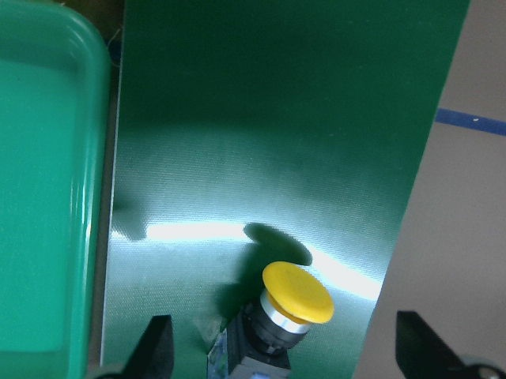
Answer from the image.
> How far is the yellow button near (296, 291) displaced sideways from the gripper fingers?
right by 0.7 centimetres
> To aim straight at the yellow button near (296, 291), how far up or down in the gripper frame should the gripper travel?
up by 1.1 centimetres
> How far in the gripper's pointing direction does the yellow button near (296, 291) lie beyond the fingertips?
0.7 centimetres
